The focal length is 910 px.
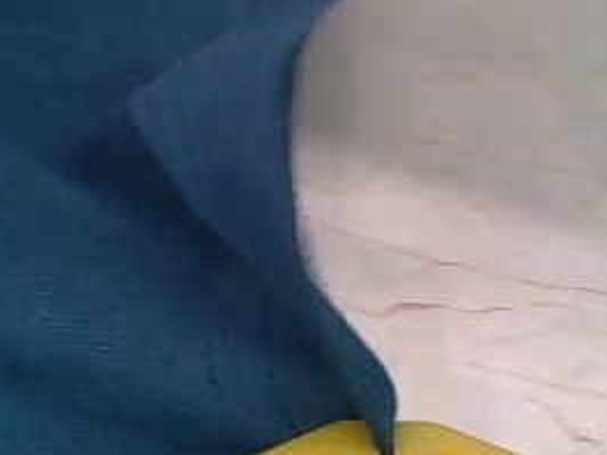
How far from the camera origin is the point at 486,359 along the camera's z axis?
20.7cm

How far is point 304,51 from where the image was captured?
8.50 inches

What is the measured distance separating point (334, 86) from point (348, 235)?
0.118ft

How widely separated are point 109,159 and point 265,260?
0.149ft

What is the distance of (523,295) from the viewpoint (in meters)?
0.207

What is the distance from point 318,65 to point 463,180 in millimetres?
44

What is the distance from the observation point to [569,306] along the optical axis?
0.676ft

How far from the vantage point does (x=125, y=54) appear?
21.8cm

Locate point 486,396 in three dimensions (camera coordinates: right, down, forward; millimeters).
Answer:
(41, 38, 206)

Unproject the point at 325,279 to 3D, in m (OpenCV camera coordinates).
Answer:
(0.005, 0.012, 0.212)

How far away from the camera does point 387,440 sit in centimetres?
8.6

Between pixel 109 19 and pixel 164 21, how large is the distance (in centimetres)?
1.4

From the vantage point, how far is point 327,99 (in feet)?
0.704

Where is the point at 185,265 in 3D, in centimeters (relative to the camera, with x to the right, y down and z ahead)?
(-2.6, 0.8, 20.9)

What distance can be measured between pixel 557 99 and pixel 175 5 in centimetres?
9.5

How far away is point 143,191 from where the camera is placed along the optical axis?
21.4 cm

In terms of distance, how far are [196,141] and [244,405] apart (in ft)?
0.195

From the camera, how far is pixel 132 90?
0.217m
